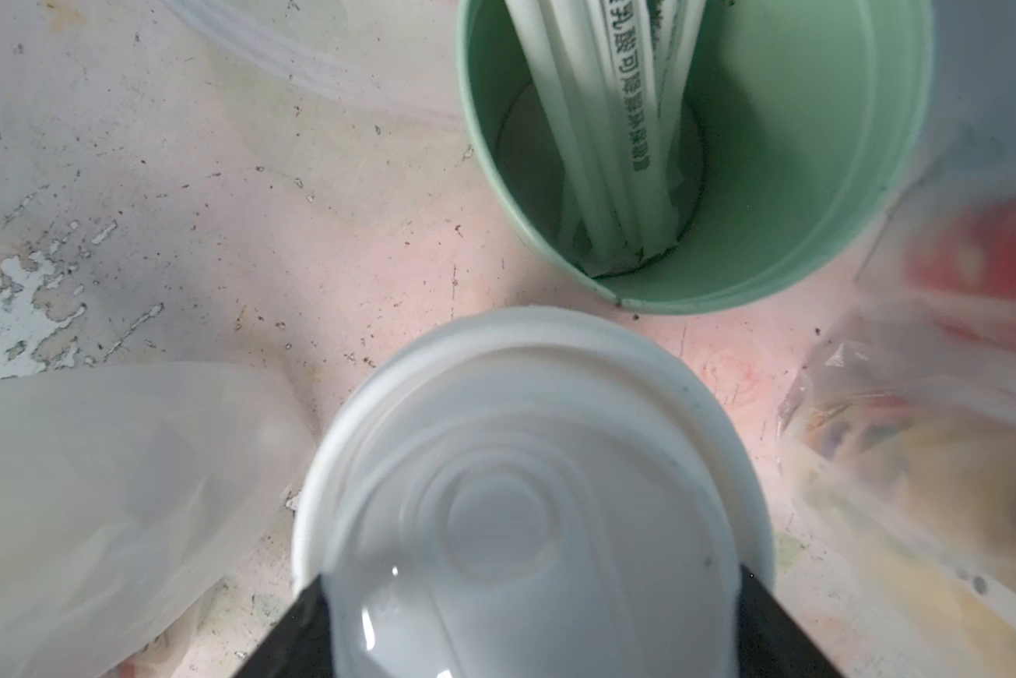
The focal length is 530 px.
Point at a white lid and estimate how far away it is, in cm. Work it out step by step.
Pixel: (530, 453)
Endpoints: (328, 544), (734, 544)
Size in pixels = 734 - 328 = 406 px
Physical size ≈ 6.5 cm
Depth = focal length × physical size / size in pixels = 530 × 6.5 / 406 = 8.5 cm
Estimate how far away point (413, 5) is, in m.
0.272
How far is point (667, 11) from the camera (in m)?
0.143
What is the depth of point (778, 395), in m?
0.283
